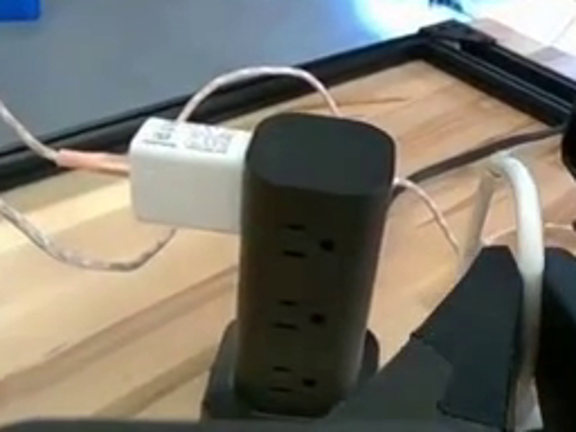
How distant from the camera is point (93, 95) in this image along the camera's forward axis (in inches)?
91.35

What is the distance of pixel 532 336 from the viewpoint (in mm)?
87

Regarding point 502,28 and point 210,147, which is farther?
point 502,28

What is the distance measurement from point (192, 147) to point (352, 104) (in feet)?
1.23

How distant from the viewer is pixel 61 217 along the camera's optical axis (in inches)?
20.28

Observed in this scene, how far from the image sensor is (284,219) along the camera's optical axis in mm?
291

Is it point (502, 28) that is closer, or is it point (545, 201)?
point (545, 201)

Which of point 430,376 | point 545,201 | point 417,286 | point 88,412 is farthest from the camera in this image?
point 545,201

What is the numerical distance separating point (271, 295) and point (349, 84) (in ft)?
1.38

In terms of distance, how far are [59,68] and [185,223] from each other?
2273mm

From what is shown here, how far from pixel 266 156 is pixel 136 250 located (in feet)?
0.72

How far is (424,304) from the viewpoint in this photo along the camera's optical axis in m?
0.46

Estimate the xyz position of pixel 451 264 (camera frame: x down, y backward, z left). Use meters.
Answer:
(0.034, -0.496, -0.113)

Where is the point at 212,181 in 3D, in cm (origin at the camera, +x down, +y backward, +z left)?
(-1.5, -31.2, 2.9)

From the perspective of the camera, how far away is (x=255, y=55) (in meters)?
2.65

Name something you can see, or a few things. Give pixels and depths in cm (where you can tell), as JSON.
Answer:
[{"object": "white charger", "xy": [187, 169], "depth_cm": 31.1}, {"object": "black power tower", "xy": [307, 259], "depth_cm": 30.0}, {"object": "white cable", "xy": [525, 212]}]

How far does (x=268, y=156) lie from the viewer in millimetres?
297

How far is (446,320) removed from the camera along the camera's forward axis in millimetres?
79
